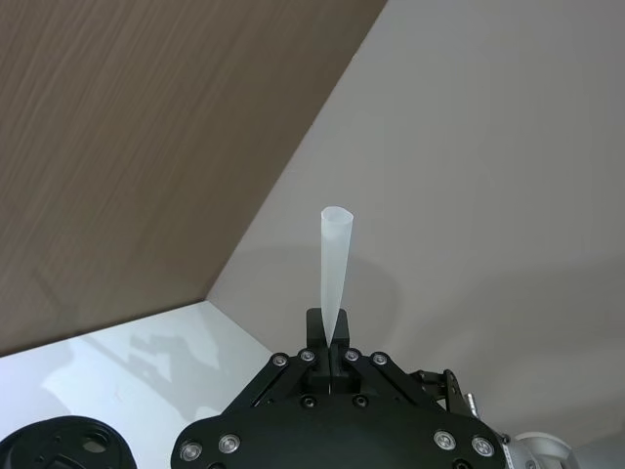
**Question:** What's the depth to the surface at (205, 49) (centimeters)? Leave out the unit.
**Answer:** 39.1

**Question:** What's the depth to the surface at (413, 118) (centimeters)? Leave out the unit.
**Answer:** 66.1

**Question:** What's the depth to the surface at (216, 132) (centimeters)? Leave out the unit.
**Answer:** 49.2

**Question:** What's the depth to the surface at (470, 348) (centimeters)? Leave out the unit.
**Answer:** 66.3

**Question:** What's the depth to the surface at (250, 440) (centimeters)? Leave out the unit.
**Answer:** 12.2

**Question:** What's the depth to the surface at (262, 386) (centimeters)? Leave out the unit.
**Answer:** 14.4

